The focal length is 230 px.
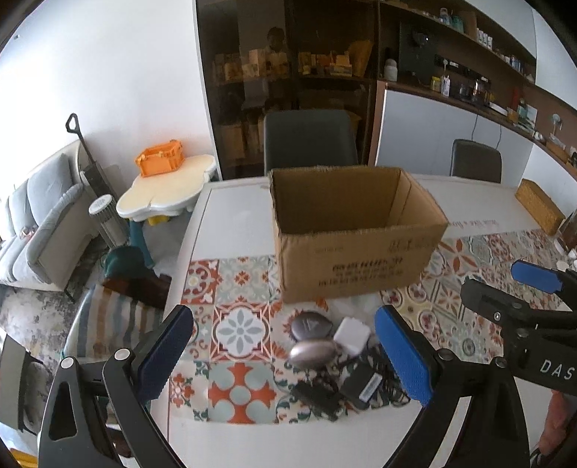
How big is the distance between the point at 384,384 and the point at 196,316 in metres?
0.30

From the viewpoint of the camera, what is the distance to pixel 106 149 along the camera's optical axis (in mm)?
1233

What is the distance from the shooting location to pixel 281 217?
39.0cm

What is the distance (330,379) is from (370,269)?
0.518 feet

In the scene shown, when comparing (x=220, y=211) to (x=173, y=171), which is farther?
(x=173, y=171)

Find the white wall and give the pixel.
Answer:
(112, 65)

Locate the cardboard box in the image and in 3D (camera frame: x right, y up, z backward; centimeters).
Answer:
[353,250], at (7.6, -1.9, -25.8)

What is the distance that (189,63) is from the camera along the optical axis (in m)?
0.99

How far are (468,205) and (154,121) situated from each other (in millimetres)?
1718

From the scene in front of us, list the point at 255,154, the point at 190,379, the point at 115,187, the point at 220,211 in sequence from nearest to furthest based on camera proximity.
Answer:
the point at 190,379 → the point at 220,211 → the point at 255,154 → the point at 115,187

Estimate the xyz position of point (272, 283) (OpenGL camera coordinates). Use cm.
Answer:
(-2.6, -8.2, -37.1)

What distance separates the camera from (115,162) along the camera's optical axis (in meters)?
1.32

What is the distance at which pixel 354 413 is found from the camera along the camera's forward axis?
0.21 m

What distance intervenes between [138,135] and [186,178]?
60.9cm

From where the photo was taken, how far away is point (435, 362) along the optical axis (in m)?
0.06

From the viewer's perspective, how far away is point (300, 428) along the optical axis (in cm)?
20.4

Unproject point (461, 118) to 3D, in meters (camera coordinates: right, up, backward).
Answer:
(0.959, 0.651, -0.871)

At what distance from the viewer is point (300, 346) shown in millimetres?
250

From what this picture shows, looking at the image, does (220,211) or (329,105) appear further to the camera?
(329,105)
